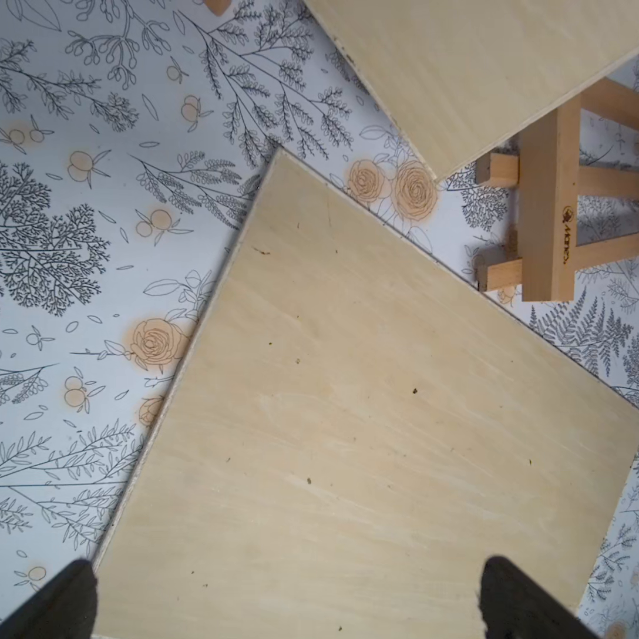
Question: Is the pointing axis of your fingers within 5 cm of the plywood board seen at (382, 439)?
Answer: No

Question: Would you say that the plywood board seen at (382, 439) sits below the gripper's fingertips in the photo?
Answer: No

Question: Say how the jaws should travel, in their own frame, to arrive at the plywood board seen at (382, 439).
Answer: Right by 7.2 cm, then down by 9.9 cm, then forward by 17.1 cm

